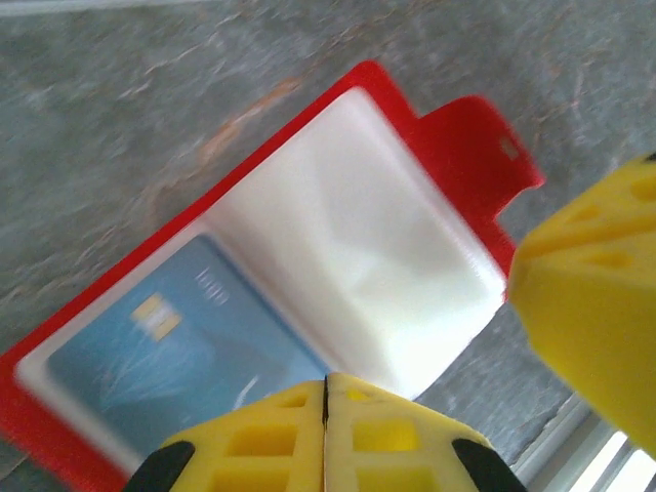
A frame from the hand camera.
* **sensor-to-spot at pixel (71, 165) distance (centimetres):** 11.9
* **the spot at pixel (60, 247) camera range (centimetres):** 11.5
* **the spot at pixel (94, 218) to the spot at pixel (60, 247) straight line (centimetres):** 1.2
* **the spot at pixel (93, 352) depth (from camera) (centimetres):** 10.4
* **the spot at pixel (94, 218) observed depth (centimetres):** 12.0
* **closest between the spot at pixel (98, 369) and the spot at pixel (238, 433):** spot at pixel (238, 433)
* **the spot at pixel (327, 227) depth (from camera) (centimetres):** 13.7
